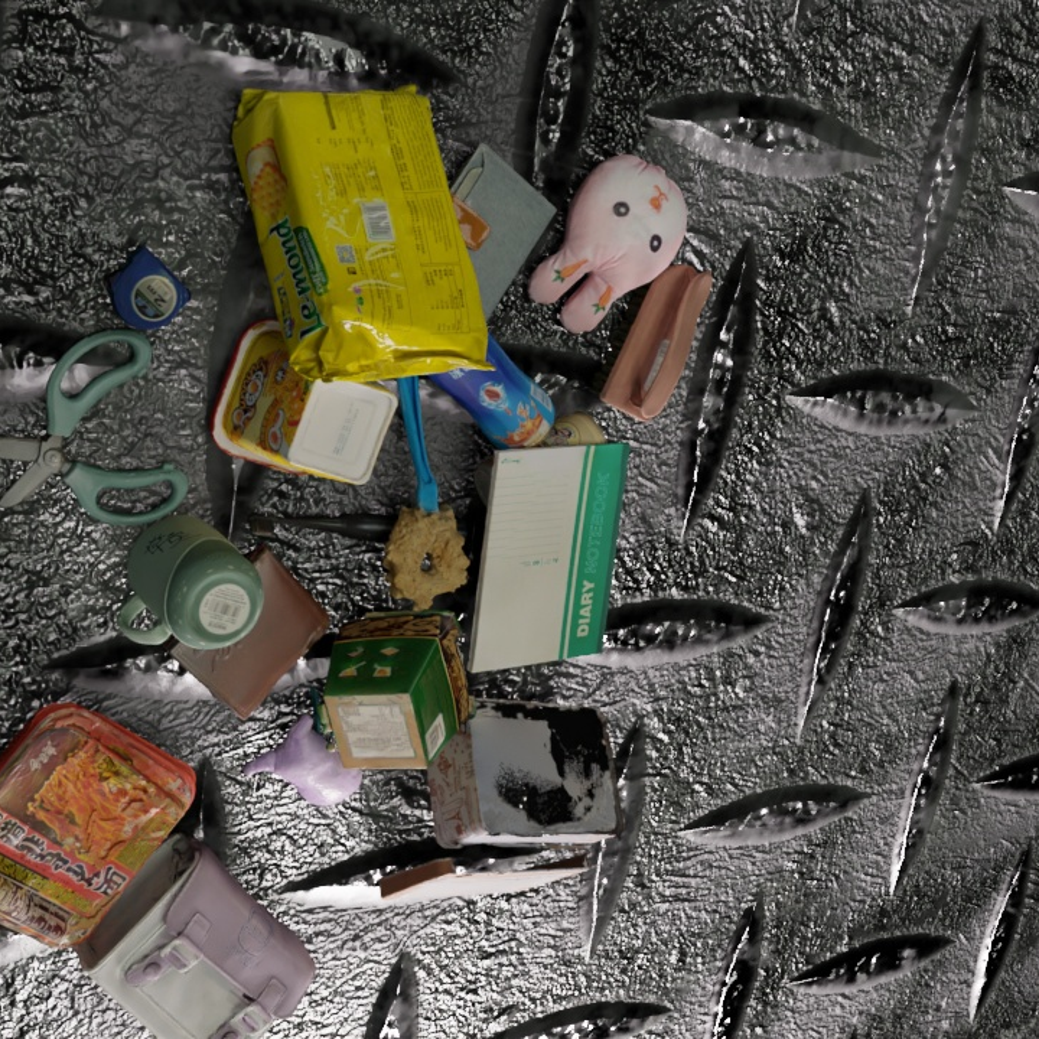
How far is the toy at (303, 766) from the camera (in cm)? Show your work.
Opposite edges: (289, 729), (350, 796)
Actual size across the view ≈ 8.3 cm
Size in pixels = √((350 - 289)² + (796 - 729)²) = 91 px
Focal length ≈ 1320 px
Distance from the camera = focal length · actual size / size in pixels = 1320 · 8.3 / 91 = 120.4 cm
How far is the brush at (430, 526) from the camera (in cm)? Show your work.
Opposite edges: (397, 380), (457, 590)
Actual size across the view ≈ 18.9 cm
Size in pixels = √((457 - 397)² + (590 - 380)²) = 218 px
Distance from the camera = focal length · actual size / size in pixels = 1320 · 18.9 / 218 = 114.4 cm
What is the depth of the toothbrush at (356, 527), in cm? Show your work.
Opposite edges: (245, 520), (467, 533)
Actual size across the view ≈ 19.5 cm
Size in pixels = √((467 - 245)² + (533 - 520)²) = 222 px
Distance from the camera = focal length · actual size / size in pixels = 1320 · 19.5 / 222 = 115.9 cm
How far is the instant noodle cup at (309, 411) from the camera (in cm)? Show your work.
Opposite edges: (225, 376), (384, 438)
Actual size across the view ≈ 13.5 cm
Size in pixels = √((384 - 225)² + (438 - 376)²) = 171 px
Distance from the camera = focal length · actual size / size in pixels = 1320 · 13.5 / 171 = 104.2 cm
